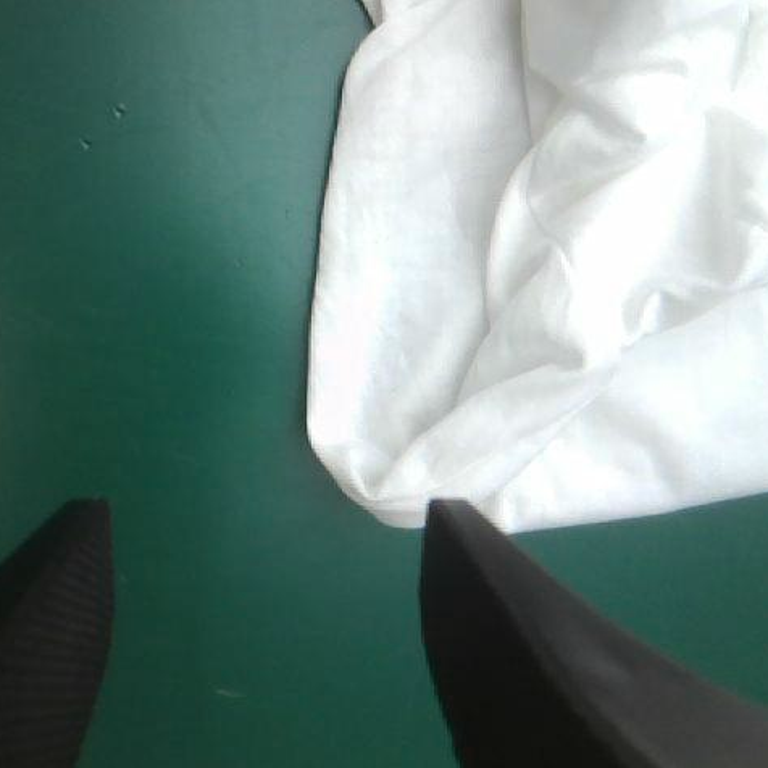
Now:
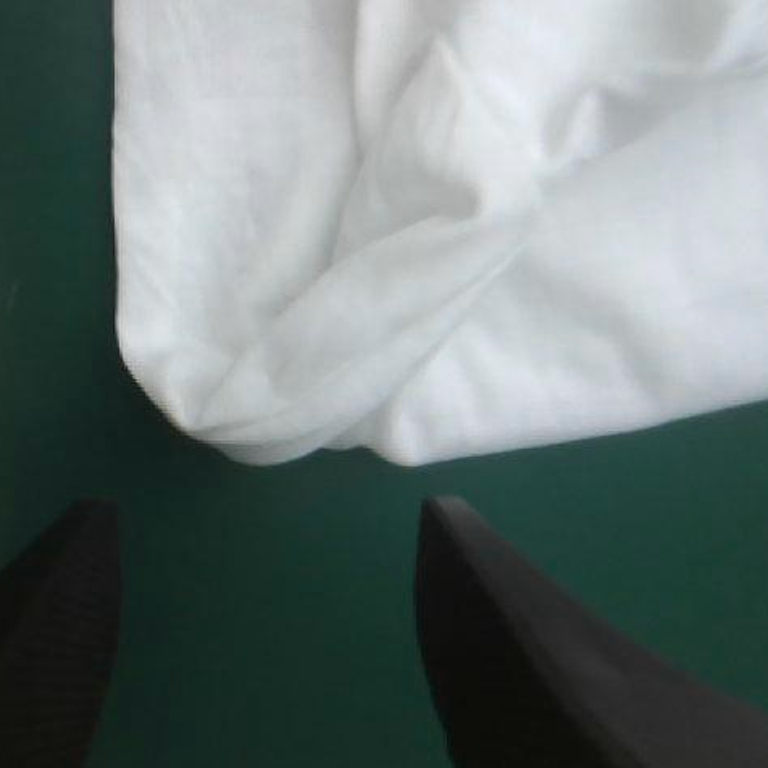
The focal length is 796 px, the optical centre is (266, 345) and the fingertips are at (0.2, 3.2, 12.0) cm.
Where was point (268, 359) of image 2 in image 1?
[427, 453]
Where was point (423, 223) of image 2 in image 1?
[542, 368]
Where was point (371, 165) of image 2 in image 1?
[503, 326]
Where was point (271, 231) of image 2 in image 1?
[419, 363]
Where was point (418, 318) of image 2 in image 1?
[533, 431]
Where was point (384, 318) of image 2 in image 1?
[511, 430]
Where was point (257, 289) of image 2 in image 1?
[407, 403]
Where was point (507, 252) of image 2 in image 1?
[595, 391]
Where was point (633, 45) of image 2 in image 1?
[683, 265]
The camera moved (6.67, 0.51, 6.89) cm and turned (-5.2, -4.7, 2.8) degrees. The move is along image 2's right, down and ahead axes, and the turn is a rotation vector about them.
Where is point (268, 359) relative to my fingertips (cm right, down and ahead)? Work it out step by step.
Match in image 1: (427, 453)
Lens distortion: small
Corrected for the turn = (427, 453) rotated by (5.2, 4.7, -2.8) degrees = (498, 372)
Parallax in x = 498 − 268 = 230 px
Pixels from centre = 498 − 266 = 232 px
Depth = (focal length × move right − pixels from centre × move ahead) / parallax = (796 × 6.67 − 232 × 6.89) / 230 = (5309.32 − 1598.48) / 230 = 3710.84 / 230 = 16.1 cm
Right of the camera = (x − centre x) × depth / focal length = (268 − 266) × 16.1 / 796 = 0.0 cm
Down from the camera = (y − centre y) × depth / focal length = (359 − 345) × 16.1 / 796 = 0.3 cm
Offset = (right, down, depth) − fingertips = (0.0, 0.3, 16.1) − (0.2, 3.2, 12.0) = (-0.2, -2.9, 4.1) cm
Would closing now pinch that exact spot? no
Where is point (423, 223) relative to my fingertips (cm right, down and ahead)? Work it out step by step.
Match in image 1: (542, 368)
Lens distortion: small
Corrected for the turn = (542, 368) rotated by (5.2, 4.7, -2.8) degrees = (617, 280)
Parallax in x = 617 − 423 = 194 px
Pixels from centre = 617 − 266 = 351 px
Depth = (focal length × move right − pixels from centre × move ahead) / parallax = (796 × 6.67 − 351 × 6.89) / 194 = (5309.32 − 2418.39) / 194 = 2890.93 / 194 = 14.9 cm
Right of the camera = (x − centre x) × depth / focal length = (423 − 266) × 14.9 / 796 = 2.9 cm
Down from the camera = (y − centre y) × depth / focal length = (223 − 345) × 14.9 / 796 = -2.3 cm
Offset = (right, down, depth) − fingertips = (2.9, -2.3, 14.9) − (0.2, 3.2, 12.0) = (2.7, -5.5, 2.9) cm
Would closing now pinch that exact spot? no
